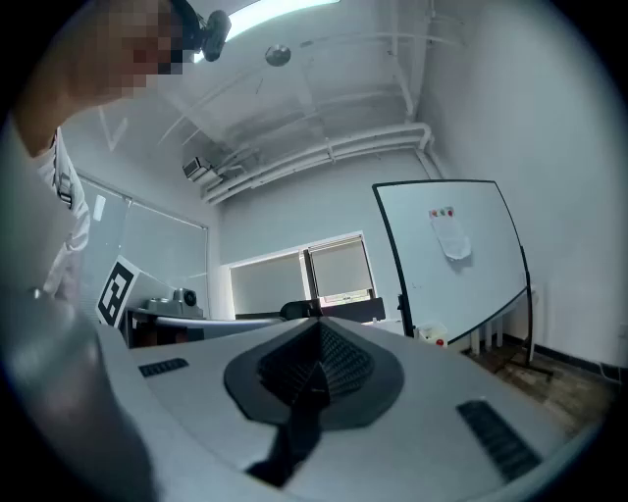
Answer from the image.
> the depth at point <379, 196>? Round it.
0.71 metres.
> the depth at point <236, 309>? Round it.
2.11 metres.
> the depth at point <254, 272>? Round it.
2.14 metres.
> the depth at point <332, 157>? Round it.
1.74 metres.
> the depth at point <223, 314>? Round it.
1.97 metres.
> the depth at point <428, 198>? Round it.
0.69 metres.
